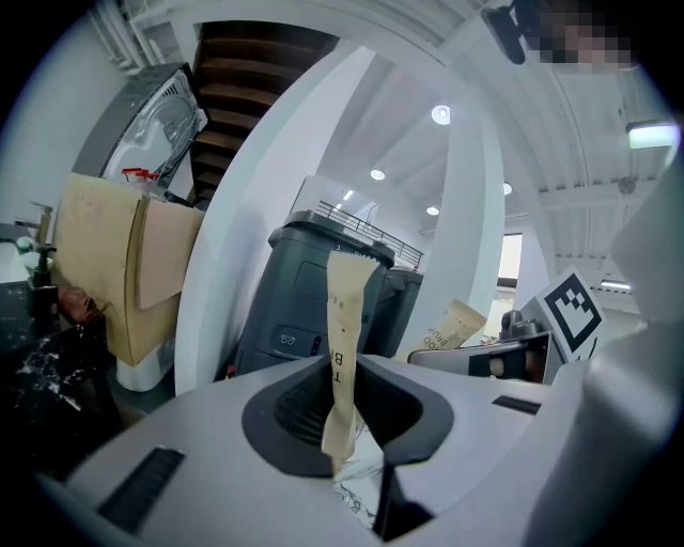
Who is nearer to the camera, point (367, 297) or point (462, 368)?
point (462, 368)

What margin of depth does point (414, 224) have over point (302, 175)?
480.4 cm

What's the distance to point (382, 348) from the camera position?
92.9 cm

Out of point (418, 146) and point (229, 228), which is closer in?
point (229, 228)

